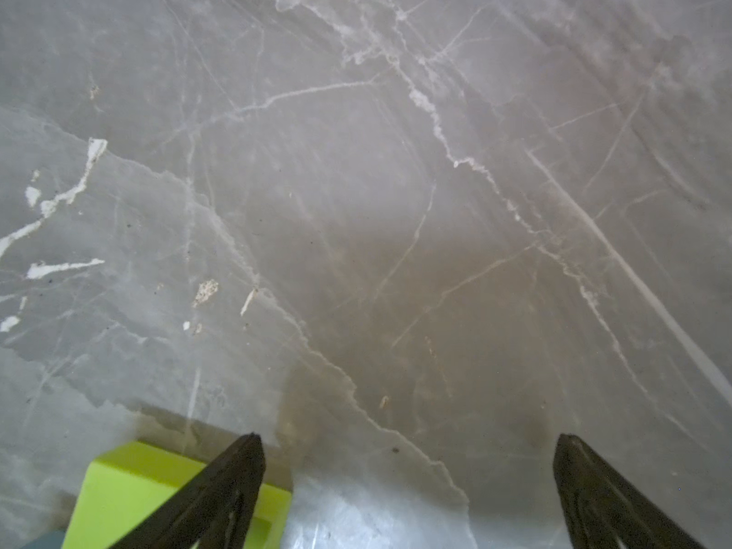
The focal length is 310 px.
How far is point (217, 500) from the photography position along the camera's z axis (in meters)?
0.081

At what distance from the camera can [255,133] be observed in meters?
0.120

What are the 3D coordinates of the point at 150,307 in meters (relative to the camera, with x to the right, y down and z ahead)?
(-0.075, 0.011, 0.120)

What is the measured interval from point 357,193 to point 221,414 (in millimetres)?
85

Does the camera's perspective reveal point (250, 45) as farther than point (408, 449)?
Yes

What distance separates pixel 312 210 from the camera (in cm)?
11.4

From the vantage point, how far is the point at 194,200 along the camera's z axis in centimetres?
12.1

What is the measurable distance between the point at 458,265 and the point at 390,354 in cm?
3.7

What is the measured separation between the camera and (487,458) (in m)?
0.096

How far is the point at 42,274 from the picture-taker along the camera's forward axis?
0.127 metres

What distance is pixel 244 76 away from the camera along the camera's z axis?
12.3 cm

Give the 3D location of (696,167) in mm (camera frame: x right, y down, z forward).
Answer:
(115, -35, 94)

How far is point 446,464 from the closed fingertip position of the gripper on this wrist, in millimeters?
17

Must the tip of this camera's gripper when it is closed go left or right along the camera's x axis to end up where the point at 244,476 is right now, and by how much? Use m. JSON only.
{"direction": "left", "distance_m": 0.046}

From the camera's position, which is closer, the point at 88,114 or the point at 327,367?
the point at 327,367

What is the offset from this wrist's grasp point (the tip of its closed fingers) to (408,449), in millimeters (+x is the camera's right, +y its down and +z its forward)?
(2, 3, 7)

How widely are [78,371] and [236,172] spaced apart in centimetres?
8.5

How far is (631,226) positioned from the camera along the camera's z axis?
9.6 cm

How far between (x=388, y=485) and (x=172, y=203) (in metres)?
0.120

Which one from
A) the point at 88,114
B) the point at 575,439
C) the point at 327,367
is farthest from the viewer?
the point at 88,114

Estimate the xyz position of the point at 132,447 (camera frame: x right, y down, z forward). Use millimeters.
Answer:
(-77, 54, 114)

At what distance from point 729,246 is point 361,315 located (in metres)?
0.126

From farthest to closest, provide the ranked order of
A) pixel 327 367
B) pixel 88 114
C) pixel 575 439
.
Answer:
pixel 88 114, pixel 327 367, pixel 575 439

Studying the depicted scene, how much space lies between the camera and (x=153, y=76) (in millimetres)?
129

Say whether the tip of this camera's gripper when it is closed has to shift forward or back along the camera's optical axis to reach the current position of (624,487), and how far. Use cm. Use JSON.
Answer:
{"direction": "back", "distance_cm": 2.9}

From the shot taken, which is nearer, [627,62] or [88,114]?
[627,62]

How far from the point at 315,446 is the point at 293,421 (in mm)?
10
